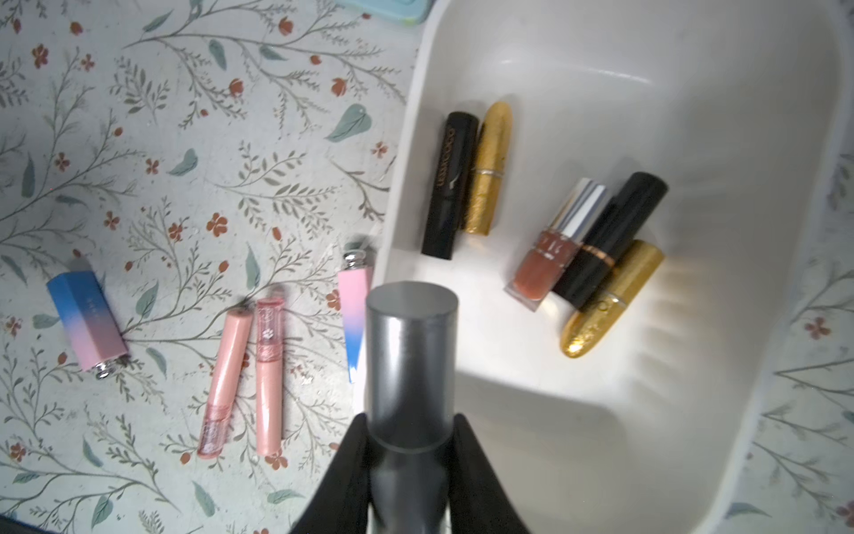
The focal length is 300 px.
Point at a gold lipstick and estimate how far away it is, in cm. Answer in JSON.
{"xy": [588, 325], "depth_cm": 17.7}
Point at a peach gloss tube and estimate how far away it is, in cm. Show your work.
Position in the image: (238, 317)
Edge pixels: (208, 459), (241, 308)
Span in the image = sqrt((241 - 208)^2 + (459 - 308)^2) = 155 px
True span ≈ 10.9 cm
Distance = focal length * true span / span in the image = 300 * 10.9 / 155 = 21.1 cm
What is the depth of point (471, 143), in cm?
17.9
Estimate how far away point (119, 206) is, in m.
0.235
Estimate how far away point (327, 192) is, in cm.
21.3
